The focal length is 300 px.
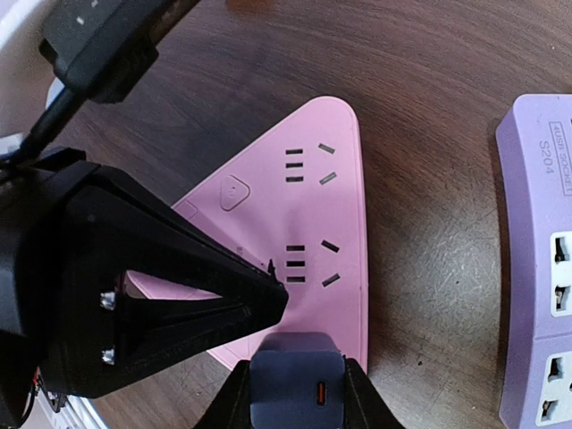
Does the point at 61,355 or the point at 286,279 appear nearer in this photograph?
the point at 61,355

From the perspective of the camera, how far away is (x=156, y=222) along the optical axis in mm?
79

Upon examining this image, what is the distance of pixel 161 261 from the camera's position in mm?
73

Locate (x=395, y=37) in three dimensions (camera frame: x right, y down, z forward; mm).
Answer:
(64, -107, 156)

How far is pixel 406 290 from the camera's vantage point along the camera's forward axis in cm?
13.5

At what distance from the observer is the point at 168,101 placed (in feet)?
0.706

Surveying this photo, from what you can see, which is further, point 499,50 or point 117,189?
point 499,50

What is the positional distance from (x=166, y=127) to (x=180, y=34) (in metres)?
0.098

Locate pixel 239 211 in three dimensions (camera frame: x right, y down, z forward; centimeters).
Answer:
(-2.2, -0.1, 13.0)

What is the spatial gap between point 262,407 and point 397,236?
10.0cm

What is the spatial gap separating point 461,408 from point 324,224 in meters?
0.119

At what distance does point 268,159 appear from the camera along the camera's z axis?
5.21 inches

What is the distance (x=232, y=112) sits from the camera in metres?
0.189

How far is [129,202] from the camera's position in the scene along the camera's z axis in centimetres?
8.2

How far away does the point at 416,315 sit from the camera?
132mm

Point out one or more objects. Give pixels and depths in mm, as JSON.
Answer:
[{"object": "dark blue cube plug", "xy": [298, 380], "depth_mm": 78}]

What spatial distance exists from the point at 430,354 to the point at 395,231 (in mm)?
64

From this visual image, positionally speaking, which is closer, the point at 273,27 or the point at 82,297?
the point at 82,297
